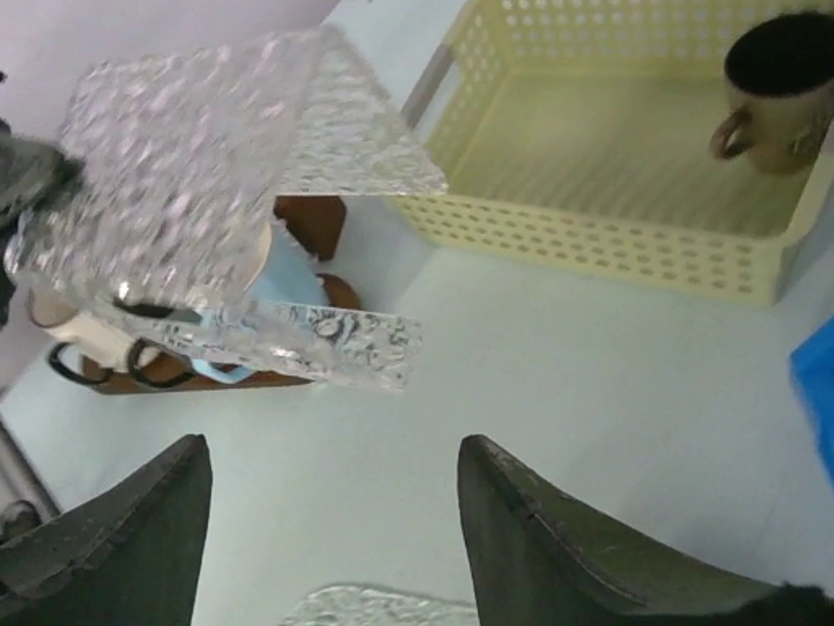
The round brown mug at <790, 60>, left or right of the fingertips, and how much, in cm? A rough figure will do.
28 centimetres to the right
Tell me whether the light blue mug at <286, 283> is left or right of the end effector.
left
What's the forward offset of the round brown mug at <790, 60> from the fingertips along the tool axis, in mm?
about 330 millimetres
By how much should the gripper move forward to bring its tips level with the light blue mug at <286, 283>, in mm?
about 273 millimetres
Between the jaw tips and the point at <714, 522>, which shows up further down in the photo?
the point at <714, 522>
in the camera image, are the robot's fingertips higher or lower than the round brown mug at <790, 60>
lower
